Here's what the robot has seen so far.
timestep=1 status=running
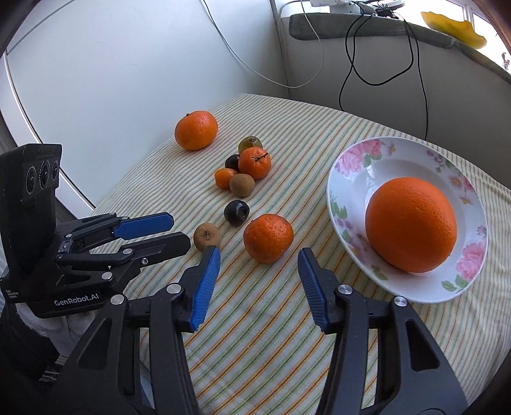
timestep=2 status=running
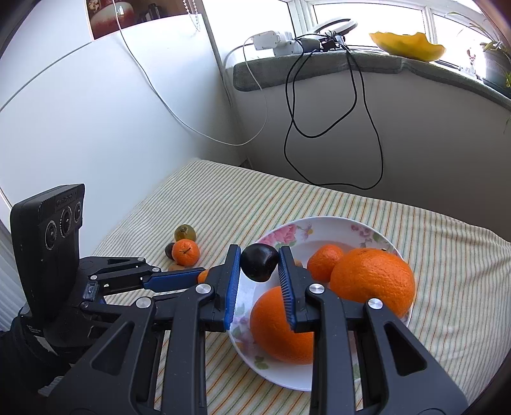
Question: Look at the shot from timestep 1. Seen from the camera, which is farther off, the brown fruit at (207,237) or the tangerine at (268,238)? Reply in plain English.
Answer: That would be the brown fruit.

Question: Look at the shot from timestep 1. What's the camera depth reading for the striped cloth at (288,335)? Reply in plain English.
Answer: Depth: 11.5 centimeters.

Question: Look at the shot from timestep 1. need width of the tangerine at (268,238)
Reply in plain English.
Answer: 3.3 centimeters

